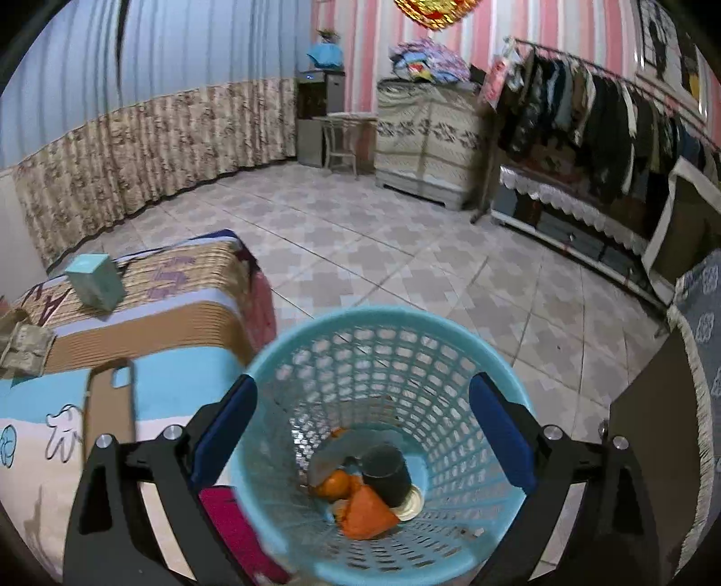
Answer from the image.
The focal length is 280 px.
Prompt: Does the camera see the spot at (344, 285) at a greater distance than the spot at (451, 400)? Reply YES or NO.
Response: YES

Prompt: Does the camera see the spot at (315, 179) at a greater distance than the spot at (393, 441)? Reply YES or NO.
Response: YES

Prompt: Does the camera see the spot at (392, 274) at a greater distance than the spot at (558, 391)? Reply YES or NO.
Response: YES

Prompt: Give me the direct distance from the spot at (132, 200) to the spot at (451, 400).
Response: 260.6 centimeters

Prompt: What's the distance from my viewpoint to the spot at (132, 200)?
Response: 163.4 centimeters

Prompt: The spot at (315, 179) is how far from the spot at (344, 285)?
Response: 152.0 centimeters

